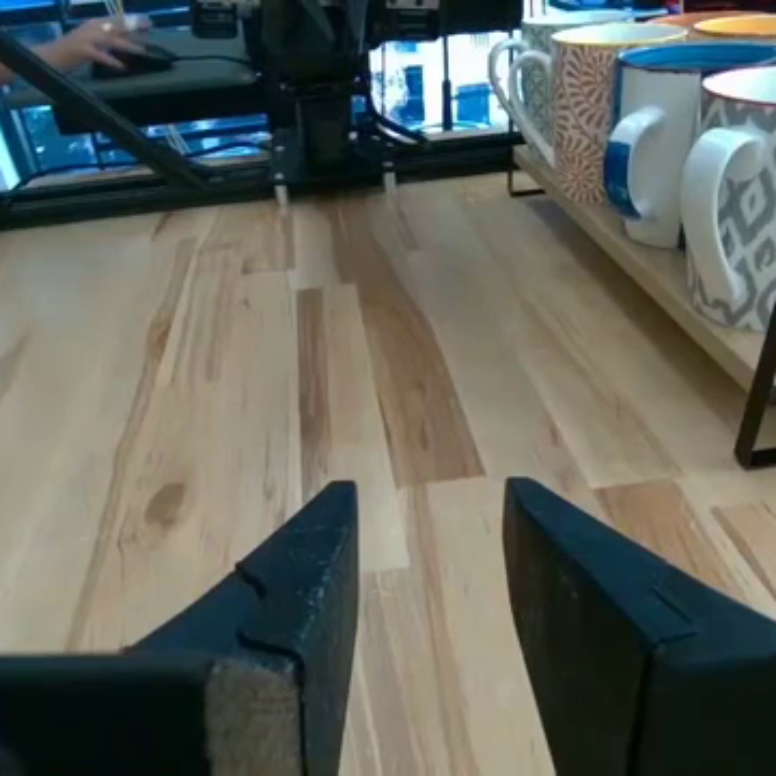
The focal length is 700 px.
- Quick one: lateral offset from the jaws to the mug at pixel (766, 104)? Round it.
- For the mug at pixel (766, 104): 6 in right.
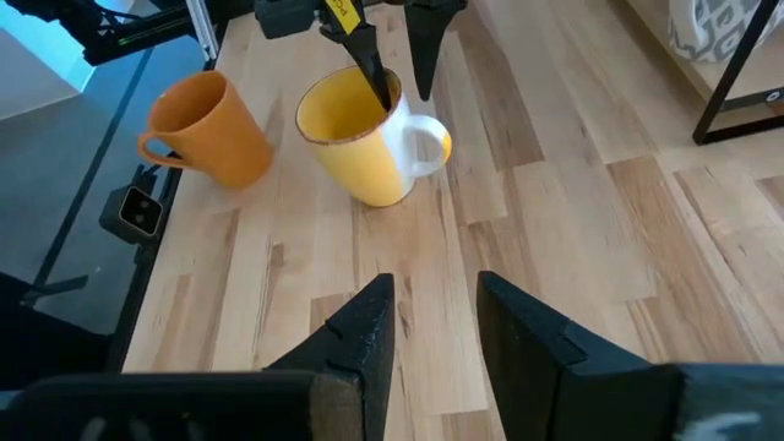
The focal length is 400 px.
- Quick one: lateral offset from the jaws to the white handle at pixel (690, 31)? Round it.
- For the white handle at pixel (690, 31): 8 in right.
